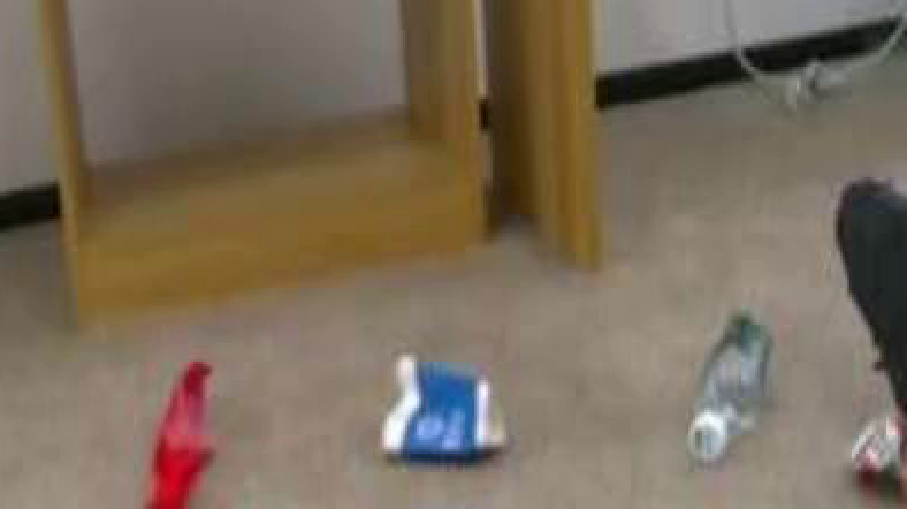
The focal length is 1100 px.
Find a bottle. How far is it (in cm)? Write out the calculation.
Position in the image: (733, 385)
Edge pixels: (716, 461), (751, 316)
Span in the image = √((751 - 716)² + (461 - 316)²) = 149 px
Actual span ≈ 14.3 cm
Distance from the camera = focal length · actual span / span in the image = 1100 · 14.3 / 149 = 105.6 cm
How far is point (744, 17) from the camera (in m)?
2.067
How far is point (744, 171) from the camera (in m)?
1.661
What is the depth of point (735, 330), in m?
1.088
